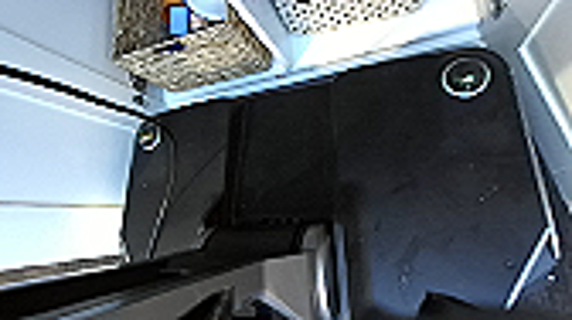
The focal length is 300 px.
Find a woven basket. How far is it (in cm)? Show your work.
Location: (223, 56)
Edge pixels: (117, 42), (267, 53)
Size in pixels = sqrt((267 - 117)**2 + (53 - 42)**2) = 150 px
Real size ~ 35.6 cm
Distance from the camera = focal length * real size / size in pixels = 300 * 35.6 / 150 = 71.2 cm
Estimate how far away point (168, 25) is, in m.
0.839
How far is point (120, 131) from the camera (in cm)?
70.7
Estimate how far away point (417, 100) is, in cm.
41.4
